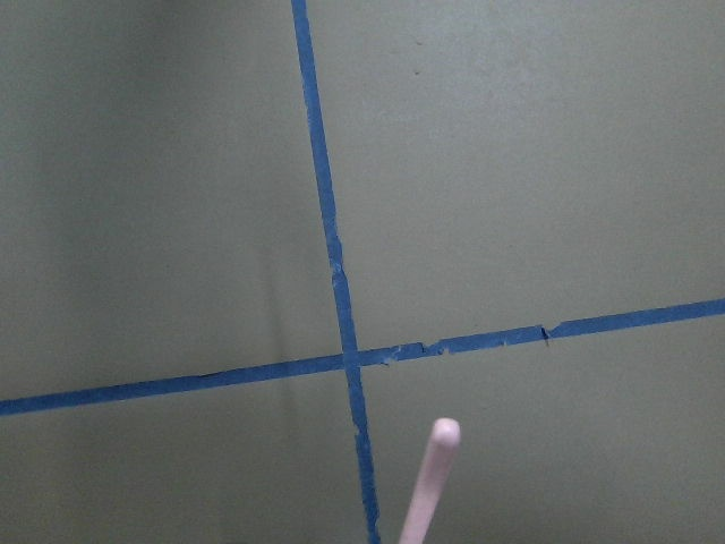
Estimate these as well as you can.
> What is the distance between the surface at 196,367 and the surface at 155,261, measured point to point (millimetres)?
The distance is about 77 mm.
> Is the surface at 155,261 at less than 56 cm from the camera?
Yes
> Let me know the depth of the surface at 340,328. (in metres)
0.344 m, roughly.
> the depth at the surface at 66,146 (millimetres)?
362 mm from the camera.
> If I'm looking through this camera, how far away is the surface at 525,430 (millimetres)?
Roughly 333 mm.
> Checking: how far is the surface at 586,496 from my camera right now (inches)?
Roughly 12.9 in.
